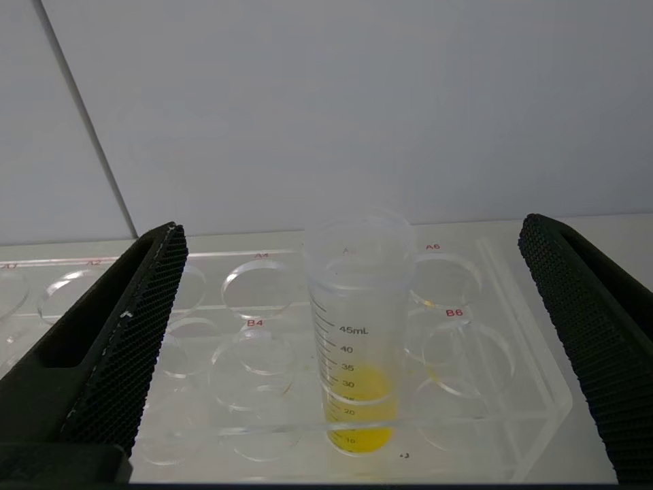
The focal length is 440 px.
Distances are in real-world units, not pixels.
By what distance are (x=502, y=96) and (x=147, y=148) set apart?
210 mm

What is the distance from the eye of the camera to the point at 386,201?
11.86 inches

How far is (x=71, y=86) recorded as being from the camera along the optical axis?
0.778ft

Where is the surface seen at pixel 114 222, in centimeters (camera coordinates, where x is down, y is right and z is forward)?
(-1.5, -14.6, 30.1)

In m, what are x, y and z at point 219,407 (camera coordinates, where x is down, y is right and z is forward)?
(0.074, -0.049, 0.199)

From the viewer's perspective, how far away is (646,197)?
0.31m

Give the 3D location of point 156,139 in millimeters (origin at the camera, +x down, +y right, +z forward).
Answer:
(-62, -100, 260)

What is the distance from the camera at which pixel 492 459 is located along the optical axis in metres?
0.19

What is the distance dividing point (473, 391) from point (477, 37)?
7.06 inches

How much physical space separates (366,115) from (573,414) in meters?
0.19

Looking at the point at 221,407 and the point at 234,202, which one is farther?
the point at 234,202

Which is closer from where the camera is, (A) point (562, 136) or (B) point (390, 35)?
(B) point (390, 35)

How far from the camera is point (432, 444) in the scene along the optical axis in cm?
18.8

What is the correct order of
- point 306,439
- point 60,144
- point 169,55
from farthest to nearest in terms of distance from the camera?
point 60,144 → point 169,55 → point 306,439

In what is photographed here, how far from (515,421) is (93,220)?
0.28m

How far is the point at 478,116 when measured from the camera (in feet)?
0.86

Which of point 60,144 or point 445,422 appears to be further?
point 60,144

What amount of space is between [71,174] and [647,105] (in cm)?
35.2

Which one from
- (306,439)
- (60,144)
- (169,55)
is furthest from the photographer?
(60,144)

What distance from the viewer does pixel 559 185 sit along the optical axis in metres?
0.30

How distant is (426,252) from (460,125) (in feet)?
0.27

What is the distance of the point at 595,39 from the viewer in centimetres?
23.8

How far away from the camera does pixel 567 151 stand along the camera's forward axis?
0.924ft
